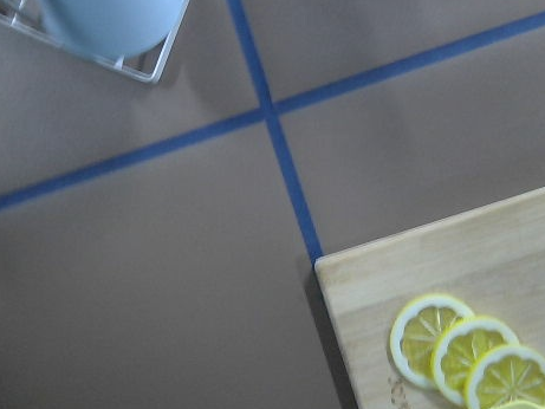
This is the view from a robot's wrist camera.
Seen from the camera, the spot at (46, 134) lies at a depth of 37.4cm.
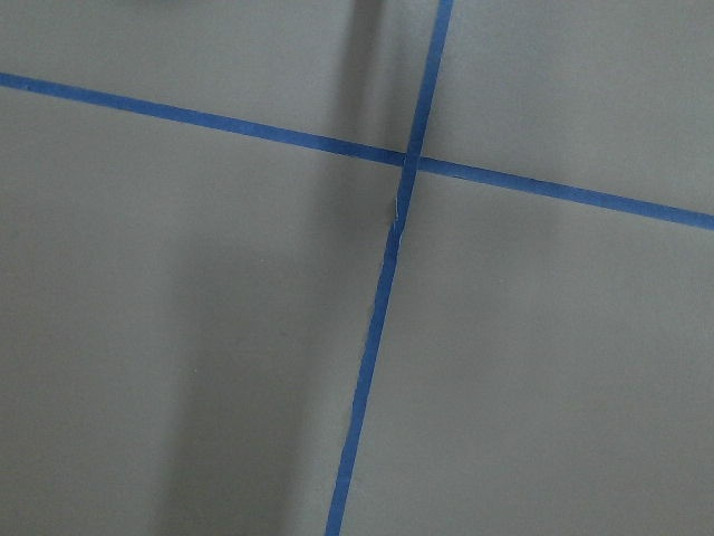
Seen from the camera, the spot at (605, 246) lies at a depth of 36.1cm.
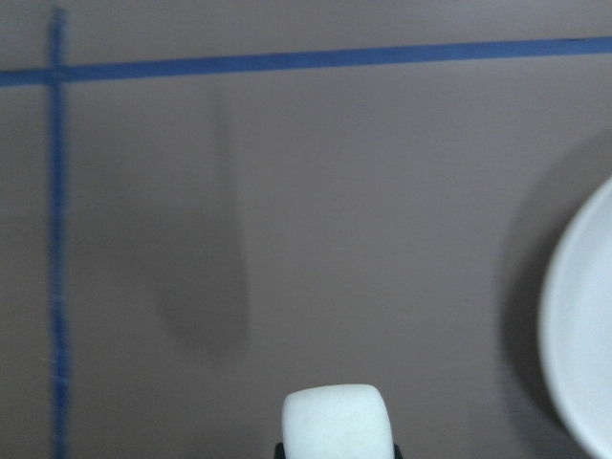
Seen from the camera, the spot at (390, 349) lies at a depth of 27.1cm.
